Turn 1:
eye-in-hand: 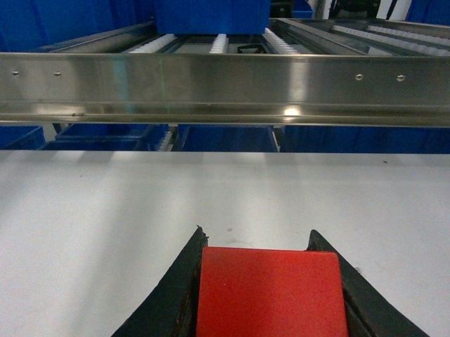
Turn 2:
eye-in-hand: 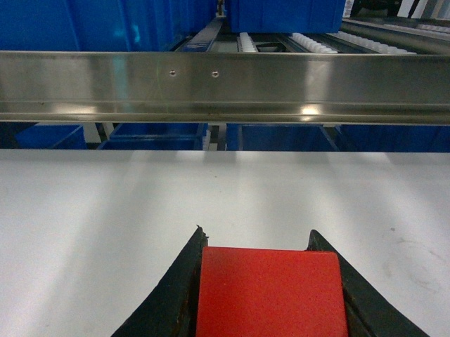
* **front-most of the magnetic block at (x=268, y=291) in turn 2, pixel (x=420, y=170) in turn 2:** magnetic block at (x=268, y=291) in turn 2
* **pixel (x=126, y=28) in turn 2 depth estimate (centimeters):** 35.7
